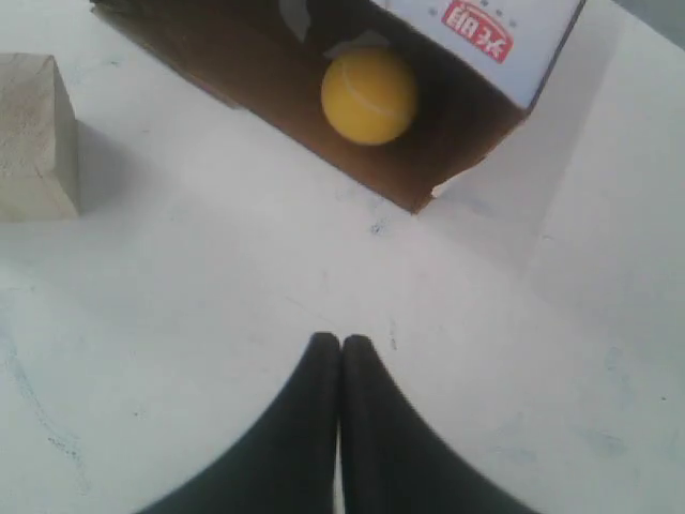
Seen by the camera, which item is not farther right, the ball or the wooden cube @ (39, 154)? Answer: the wooden cube
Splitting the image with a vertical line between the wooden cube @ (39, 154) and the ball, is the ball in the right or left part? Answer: right
